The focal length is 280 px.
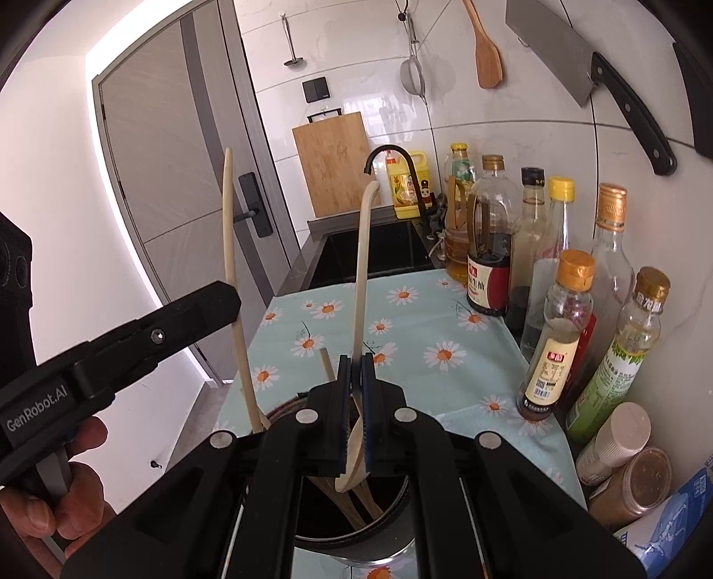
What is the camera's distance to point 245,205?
1035 mm

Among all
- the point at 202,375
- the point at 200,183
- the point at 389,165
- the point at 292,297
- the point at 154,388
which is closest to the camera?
the point at 292,297

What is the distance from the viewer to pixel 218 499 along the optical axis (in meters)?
0.045

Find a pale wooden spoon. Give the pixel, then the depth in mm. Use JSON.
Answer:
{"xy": [362, 285], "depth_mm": 124}

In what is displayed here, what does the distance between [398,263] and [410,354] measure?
67.0cm

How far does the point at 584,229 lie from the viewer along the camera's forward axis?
227mm

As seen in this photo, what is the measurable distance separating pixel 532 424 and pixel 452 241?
0.371 meters

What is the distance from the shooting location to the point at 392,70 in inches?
28.37

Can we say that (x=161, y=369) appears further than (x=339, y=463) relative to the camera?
Yes

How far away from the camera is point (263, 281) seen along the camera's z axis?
4.065 feet

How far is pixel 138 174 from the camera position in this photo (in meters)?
0.930

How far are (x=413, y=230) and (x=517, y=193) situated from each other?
23.06 inches

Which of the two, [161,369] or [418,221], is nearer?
[418,221]

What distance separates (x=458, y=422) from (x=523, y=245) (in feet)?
0.795

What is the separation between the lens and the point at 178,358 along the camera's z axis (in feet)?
4.712

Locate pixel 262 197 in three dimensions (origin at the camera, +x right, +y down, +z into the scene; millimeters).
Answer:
(-369, -397, 1021)

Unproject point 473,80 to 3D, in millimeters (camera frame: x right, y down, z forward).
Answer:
(243, -437, 387)

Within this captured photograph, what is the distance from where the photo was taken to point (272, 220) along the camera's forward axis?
107.2cm
